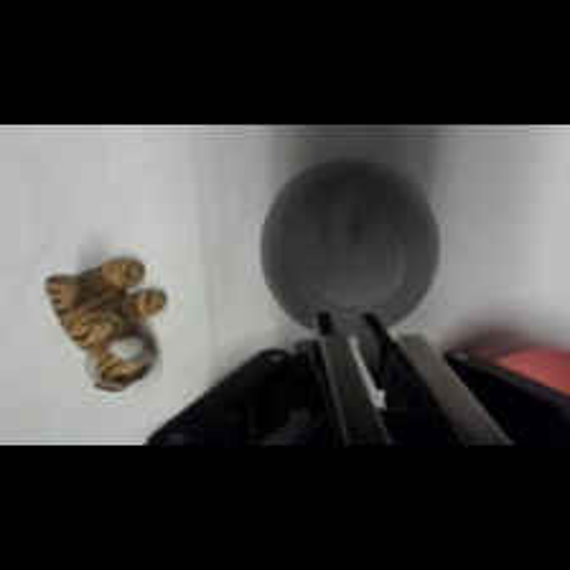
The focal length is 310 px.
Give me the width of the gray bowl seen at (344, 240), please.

15.1 centimetres

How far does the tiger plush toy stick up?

7.5 centimetres

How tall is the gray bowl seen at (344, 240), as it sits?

6.5 centimetres

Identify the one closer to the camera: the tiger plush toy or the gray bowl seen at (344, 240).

The gray bowl

